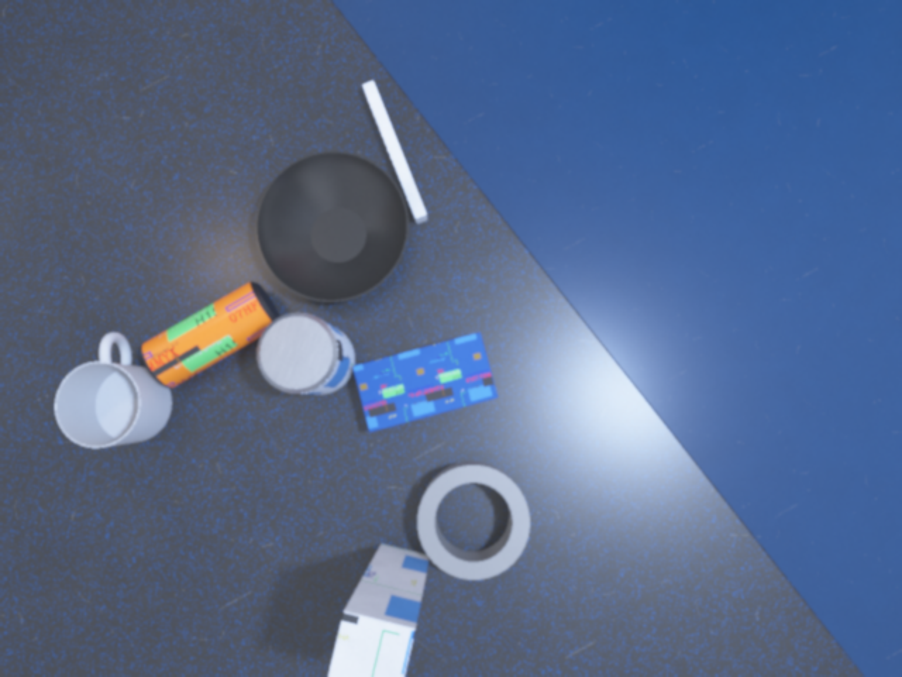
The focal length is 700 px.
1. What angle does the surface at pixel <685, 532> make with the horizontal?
0 degrees
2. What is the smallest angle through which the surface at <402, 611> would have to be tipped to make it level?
90 degrees
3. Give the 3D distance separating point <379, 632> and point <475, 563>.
20.1 cm
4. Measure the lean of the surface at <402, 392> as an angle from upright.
90 degrees
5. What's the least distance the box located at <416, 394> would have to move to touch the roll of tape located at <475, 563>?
5.5 cm
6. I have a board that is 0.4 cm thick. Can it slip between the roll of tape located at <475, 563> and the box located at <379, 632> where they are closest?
yes
